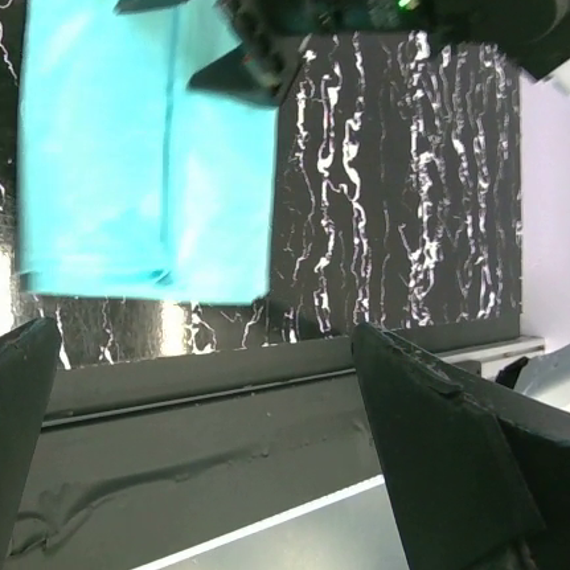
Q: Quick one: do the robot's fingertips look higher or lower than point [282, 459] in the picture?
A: The robot's fingertips are higher in the picture.
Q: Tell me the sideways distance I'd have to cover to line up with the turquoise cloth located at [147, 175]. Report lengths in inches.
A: It comes to 2.0 inches left.
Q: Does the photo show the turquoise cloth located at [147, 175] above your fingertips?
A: Yes.
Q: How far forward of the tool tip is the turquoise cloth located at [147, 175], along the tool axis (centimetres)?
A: Something like 23.1 centimetres.
